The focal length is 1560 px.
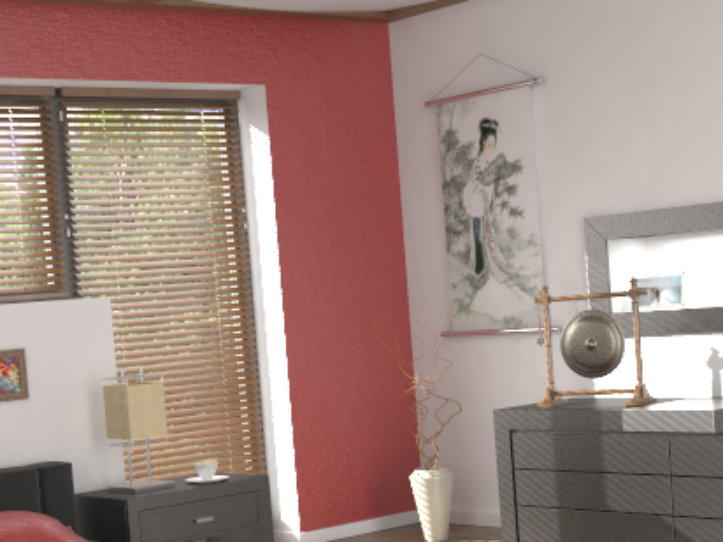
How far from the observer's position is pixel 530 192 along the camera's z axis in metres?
7.02

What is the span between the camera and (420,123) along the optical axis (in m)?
7.52

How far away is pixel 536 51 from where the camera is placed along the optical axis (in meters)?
7.00

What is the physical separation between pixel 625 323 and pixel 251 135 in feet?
6.15

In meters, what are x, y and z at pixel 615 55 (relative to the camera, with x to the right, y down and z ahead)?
(1.04, -0.88, 6.70)

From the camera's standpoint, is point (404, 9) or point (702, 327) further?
point (404, 9)

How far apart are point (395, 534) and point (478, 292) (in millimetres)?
1184

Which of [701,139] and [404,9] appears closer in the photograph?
[701,139]

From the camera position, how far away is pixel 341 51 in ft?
24.4

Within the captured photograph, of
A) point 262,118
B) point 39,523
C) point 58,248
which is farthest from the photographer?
point 262,118

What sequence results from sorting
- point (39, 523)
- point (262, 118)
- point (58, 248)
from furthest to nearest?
point (262, 118)
point (58, 248)
point (39, 523)

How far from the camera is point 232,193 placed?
7209 millimetres

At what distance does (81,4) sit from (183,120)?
3.09 feet

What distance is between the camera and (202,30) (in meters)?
6.87

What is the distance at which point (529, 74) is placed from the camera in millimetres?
7029

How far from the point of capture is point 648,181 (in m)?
6.60

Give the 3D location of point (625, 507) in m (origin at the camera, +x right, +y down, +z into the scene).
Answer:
(1.00, 0.91, 6.03)

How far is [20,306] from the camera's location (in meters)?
6.03

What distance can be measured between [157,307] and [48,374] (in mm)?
901

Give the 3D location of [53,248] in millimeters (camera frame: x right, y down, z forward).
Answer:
(-1289, -100, 6462)

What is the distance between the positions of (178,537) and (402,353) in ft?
6.47

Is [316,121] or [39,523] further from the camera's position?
[316,121]

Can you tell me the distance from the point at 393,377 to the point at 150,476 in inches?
68.3
